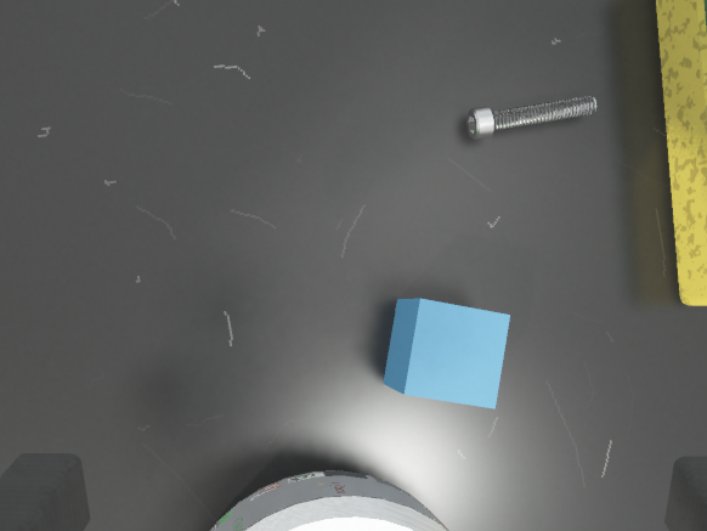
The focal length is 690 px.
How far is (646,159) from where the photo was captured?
0.22m

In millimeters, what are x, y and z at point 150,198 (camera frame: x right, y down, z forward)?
(-57, -19, 196)

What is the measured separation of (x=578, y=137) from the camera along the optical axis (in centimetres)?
22.0

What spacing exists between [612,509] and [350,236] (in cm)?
12.0

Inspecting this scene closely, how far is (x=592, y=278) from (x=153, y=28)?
0.15 meters

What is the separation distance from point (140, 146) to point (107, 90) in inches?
0.69

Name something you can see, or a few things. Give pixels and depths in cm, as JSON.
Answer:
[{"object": "block", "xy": [446, 352], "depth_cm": 18.2}, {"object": "bolt", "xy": [526, 116], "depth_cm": 20.9}]

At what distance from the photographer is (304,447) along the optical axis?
19.9cm

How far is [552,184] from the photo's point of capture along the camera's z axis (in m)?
0.22

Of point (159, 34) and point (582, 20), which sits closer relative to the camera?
point (159, 34)

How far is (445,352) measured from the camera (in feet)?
0.60

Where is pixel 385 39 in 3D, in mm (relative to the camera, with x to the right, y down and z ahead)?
(10, -68, 210)

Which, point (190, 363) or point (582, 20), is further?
point (582, 20)

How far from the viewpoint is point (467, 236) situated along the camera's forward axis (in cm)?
21.1

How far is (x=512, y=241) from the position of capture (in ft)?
0.70

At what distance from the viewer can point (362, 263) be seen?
20.5 cm

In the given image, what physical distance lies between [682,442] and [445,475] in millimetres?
80
